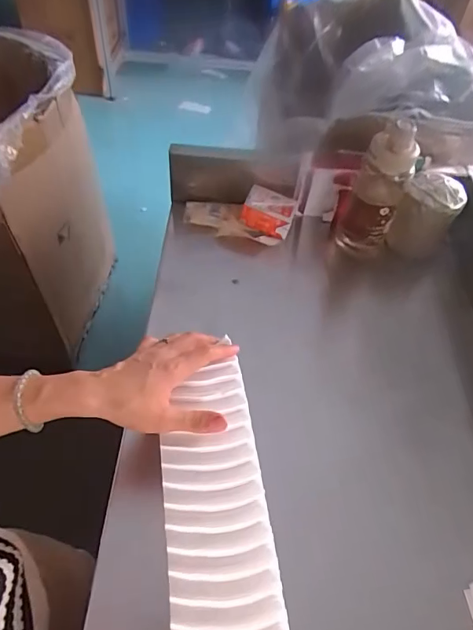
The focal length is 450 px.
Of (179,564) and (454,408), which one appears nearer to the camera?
(179,564)

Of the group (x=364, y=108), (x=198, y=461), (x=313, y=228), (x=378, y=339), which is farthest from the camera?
(x=364, y=108)

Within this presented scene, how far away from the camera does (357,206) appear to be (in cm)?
74.8

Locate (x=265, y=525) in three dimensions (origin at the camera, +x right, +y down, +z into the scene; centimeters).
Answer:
(2.7, 18.9, 40.4)

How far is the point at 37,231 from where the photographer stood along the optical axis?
1359 millimetres

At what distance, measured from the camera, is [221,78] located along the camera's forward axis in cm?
227.9

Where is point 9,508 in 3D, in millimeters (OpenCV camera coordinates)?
(-321, 273, 633)

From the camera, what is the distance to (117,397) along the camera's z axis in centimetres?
42.4

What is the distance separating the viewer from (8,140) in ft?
3.244

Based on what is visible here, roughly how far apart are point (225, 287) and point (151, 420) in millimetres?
329

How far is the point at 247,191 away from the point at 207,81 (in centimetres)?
183.4

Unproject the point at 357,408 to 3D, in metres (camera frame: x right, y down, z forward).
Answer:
(0.170, 0.132, 0.633)

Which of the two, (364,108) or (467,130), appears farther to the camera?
(364,108)

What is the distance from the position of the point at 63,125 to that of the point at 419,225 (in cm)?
86.8

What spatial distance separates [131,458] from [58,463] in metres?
0.133

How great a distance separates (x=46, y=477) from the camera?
25.45 inches

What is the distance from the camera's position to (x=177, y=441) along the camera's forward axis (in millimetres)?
444

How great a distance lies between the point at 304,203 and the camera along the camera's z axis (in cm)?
76.9

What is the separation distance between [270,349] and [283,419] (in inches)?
4.19

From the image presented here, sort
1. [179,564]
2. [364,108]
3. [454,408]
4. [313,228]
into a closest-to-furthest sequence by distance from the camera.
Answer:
[179,564] < [454,408] < [313,228] < [364,108]

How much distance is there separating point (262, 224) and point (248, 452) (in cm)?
41.5

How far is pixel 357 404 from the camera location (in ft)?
2.081

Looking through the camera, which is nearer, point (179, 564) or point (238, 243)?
point (179, 564)
